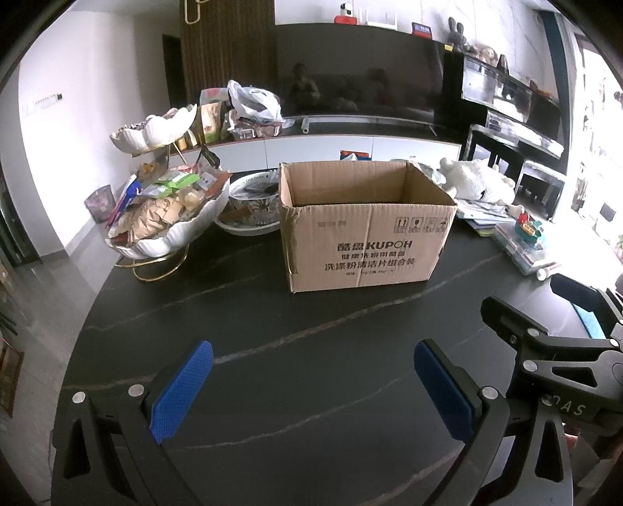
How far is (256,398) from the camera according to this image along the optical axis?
0.253 metres

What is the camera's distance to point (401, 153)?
51.91 inches

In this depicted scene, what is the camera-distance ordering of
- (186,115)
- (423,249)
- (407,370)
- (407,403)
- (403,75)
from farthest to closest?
(403,75)
(186,115)
(423,249)
(407,370)
(407,403)

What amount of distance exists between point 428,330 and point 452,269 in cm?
15.2

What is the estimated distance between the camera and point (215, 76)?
1176 mm

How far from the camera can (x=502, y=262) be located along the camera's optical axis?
0.402 meters

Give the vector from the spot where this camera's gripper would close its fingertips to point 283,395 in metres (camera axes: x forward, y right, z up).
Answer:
(0.126, -0.034, -0.113)

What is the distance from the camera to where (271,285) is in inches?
15.01

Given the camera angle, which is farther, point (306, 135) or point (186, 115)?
point (306, 135)

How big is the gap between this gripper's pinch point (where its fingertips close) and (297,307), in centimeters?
22.0

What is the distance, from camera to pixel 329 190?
384 millimetres

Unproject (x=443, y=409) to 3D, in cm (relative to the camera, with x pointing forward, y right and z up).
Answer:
(7.2, 5.1, -5.4)

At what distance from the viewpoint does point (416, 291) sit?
14.27 inches

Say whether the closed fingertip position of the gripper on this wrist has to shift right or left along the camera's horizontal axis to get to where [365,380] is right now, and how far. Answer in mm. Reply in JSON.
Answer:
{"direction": "right", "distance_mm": 66}

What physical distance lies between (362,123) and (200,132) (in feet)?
3.660

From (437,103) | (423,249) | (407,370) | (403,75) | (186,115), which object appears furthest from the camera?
(437,103)

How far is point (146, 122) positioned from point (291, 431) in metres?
0.523

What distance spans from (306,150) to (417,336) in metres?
1.291

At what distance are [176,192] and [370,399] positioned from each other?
0.444 meters

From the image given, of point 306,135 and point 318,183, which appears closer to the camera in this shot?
point 318,183

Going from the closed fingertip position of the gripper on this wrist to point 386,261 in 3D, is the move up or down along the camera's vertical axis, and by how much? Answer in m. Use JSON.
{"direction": "up", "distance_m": 0.048}

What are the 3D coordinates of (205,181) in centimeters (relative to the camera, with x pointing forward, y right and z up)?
(40.4, -20.3, 17.0)

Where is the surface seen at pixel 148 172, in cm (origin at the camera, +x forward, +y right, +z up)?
(210.2, -185.2, 111.8)

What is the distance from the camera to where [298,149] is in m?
1.287

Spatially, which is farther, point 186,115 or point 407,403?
point 186,115

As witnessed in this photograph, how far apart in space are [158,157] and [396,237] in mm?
3377

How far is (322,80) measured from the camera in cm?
120.4
